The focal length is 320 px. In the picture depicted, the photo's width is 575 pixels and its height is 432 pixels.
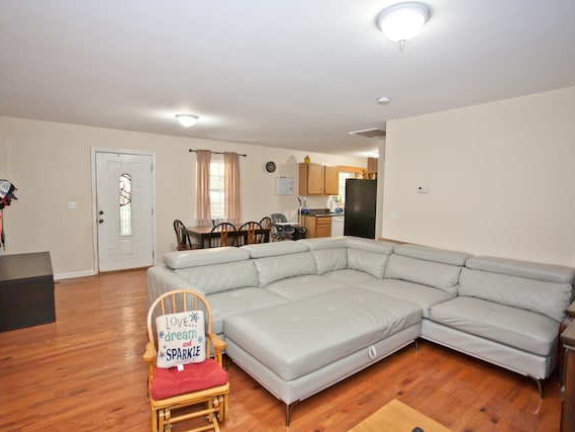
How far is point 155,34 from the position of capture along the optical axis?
2029 mm

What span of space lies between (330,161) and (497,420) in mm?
6906

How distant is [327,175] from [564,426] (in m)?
7.08

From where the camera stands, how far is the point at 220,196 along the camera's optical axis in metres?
6.57

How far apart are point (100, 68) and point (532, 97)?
3.90 meters

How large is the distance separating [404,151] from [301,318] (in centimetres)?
278

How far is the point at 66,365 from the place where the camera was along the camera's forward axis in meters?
2.60

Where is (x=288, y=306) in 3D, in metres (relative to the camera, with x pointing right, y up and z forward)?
(0.01, -0.75, 2.68)

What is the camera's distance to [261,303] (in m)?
2.80

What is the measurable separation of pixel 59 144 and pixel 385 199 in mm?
4879

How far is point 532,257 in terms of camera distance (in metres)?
3.21

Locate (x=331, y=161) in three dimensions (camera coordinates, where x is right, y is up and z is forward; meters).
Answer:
(1.15, 1.42, 8.40)

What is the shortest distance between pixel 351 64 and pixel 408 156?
6.73ft

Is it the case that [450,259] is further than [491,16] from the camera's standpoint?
Yes

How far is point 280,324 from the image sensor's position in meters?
2.32

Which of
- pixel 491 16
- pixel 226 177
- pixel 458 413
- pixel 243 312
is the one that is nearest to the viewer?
pixel 491 16

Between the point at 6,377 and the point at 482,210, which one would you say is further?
the point at 482,210

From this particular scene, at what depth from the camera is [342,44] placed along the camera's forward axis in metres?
2.13

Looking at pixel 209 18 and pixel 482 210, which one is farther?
pixel 482 210

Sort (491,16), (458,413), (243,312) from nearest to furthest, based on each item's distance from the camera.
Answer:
(491,16)
(458,413)
(243,312)

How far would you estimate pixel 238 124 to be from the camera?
4.80 m

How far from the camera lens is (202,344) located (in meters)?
2.01

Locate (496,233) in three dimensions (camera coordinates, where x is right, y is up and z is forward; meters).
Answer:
(2.22, -0.18, 3.44)
